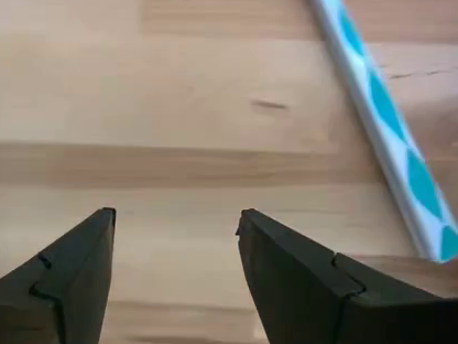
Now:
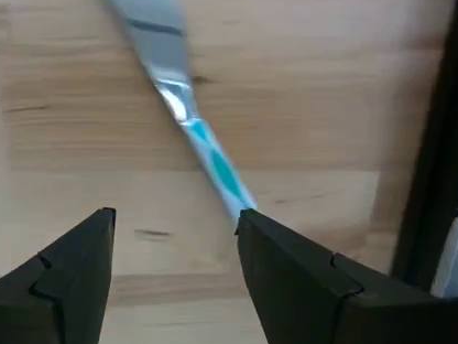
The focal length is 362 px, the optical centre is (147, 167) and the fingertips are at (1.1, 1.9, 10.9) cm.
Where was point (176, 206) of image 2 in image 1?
[296, 77]
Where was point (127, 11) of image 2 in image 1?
out of view
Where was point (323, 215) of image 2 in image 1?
[440, 92]
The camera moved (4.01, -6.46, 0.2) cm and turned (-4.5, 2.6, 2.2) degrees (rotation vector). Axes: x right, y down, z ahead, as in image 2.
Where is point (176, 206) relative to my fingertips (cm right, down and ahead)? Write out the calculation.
In image 1: (296, 77)
Lens distortion: small
Without the rotation = (296, 77) rotated by (4.5, -2.6, -2.2) degrees = (276, 43)
Parallax in y = 43 - 206 = -163 px
Pixels from centre = 43 - 167 = -124 px
Depth = (focal length · move down - pixels from centre · move ahead) / parallax = (362 · (-6.46) - (-124) · 0.2) / (-163) = (-2338.52 - (-24.8)) / (-163) = -2313.72 / (-163) = 14.2 cm
Right of the camera = (x - centre x) · depth / focal length = (176 - 147) · 14.2 / 362 = 1.1 cm
Down from the camera = (y - centre y) · depth / focal length = (206 - 167) · 14.2 / 362 = 1.5 cm
Offset = (right, down, depth) - fingertips = (1.1, 1.5, 14.2) - (1.1, 1.9, 10.9) = (0.0, -0.4, 3.3) cm
Between the fingers? no
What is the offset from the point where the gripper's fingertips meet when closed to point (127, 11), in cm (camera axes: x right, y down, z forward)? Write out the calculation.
In image 1: out of view, so can't triangulate
Estimated depth ≈ 11.7 cm
Right of the camera = (x - centre x) · depth / focal length = (127 - 147) · 11.7 / 362 = -0.6 cm
Down from the camera = (y - centre y) · depth / focal length = (11 - 167) · 11.7 / 362 = -5.0 cm
Offset = (right, down, depth) - fingertips = (-0.6, -5.0, 11.7) - (1.1, 1.9, 10.9) = (-1.7, -6.9, 0.8) cm
Between the fingers? no
